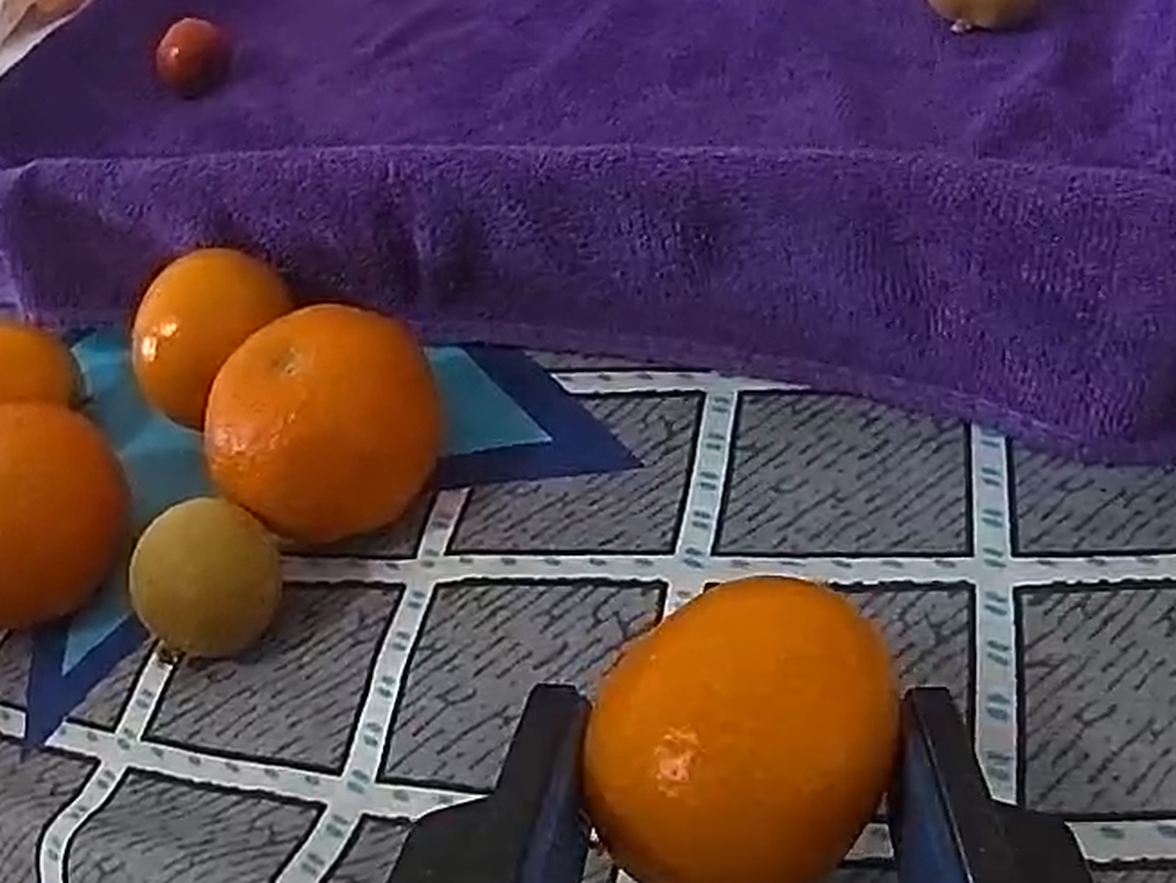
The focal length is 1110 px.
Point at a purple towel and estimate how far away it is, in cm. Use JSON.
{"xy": [721, 114], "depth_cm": 23.4}
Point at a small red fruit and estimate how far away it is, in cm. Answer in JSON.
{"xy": [191, 54], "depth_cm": 28.1}
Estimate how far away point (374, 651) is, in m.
0.157
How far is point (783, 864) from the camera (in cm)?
9.9
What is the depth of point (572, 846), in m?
0.096
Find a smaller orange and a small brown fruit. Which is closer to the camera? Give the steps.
Smaller orange: pixel (743, 743), depth ≈ 9.9 cm
Small brown fruit: pixel (204, 576), depth ≈ 15.1 cm
Compare the depths: 9.9 < 15.1
Closer to the camera: smaller orange
